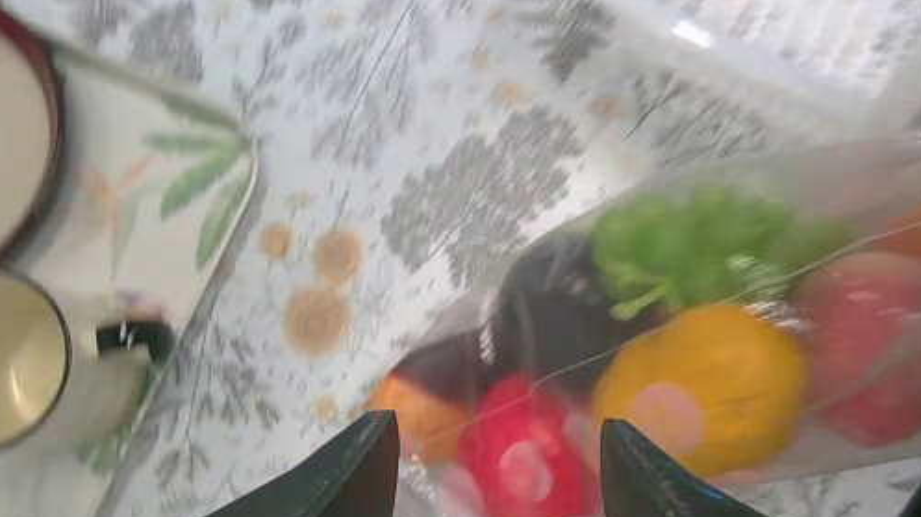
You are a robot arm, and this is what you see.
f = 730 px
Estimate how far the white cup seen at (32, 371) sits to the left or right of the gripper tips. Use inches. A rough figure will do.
9 in left.
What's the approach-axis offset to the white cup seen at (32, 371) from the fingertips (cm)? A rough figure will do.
13 cm.
